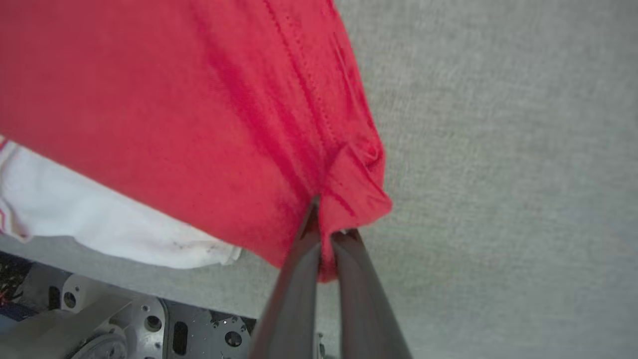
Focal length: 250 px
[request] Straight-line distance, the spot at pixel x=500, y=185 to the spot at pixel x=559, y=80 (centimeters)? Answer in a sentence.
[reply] Measured point to point, the spot at pixel x=500, y=185 and the spot at pixel x=559, y=80 are 5.1 centimetres apart.
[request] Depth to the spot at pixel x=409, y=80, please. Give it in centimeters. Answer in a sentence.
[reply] The estimated depth of the spot at pixel x=409, y=80 from the camera is 10.4 centimetres.
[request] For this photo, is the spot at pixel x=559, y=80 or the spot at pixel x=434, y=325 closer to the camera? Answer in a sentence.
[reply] Of the spot at pixel x=559, y=80 and the spot at pixel x=434, y=325, the camera is closer to the spot at pixel x=559, y=80.
